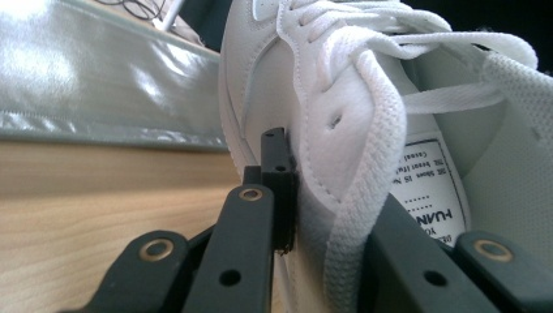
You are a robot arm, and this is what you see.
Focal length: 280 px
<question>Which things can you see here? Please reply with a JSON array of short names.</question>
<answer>["white shoe", "black gripper", "wooden surface", "shiny silvery-grey material", "cable"]</answer>
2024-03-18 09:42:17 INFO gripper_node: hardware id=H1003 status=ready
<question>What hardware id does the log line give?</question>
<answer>H1003</answer>
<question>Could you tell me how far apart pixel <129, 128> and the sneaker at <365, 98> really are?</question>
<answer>28.9 centimeters</answer>
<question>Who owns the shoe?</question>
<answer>Can't tell from the photo.</answer>
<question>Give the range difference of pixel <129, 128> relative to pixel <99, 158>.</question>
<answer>4.6 centimeters</answer>
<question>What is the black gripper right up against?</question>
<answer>The black gripper is right up against the white shoe.</answer>
